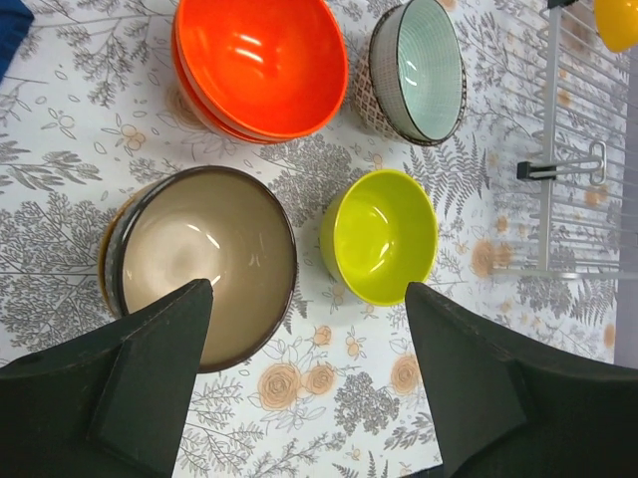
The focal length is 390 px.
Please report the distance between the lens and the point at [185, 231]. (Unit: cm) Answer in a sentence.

The picture puts the point at [185, 231] at a depth of 25.2 cm.

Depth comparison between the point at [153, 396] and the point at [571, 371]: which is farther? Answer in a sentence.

Of the point at [153, 396] and the point at [571, 371], the one sitting further away is the point at [153, 396].

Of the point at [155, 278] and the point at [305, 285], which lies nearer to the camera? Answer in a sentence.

From the camera's viewpoint, the closer of the point at [155, 278] and the point at [305, 285] is the point at [155, 278].

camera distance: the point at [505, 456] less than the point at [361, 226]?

Yes.

